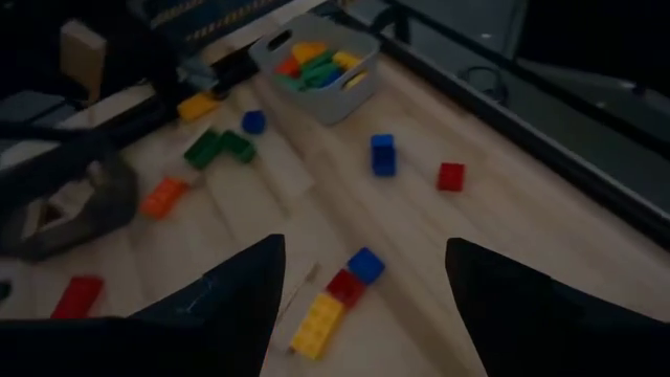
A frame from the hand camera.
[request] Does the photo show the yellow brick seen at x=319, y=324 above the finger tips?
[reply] No.
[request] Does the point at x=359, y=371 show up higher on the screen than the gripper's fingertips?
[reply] No.
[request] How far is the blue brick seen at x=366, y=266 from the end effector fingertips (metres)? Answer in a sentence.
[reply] The blue brick seen at x=366, y=266 sits 0.29m from the gripper's fingertips.
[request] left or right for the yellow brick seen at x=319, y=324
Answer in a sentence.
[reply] From the hand's current position, the yellow brick seen at x=319, y=324 is to the left.
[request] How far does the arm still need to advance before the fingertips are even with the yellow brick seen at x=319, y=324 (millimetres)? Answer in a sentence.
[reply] The forward distance from the fingertips along the gripper's pointing direction to the yellow brick seen at x=319, y=324 is 195mm.
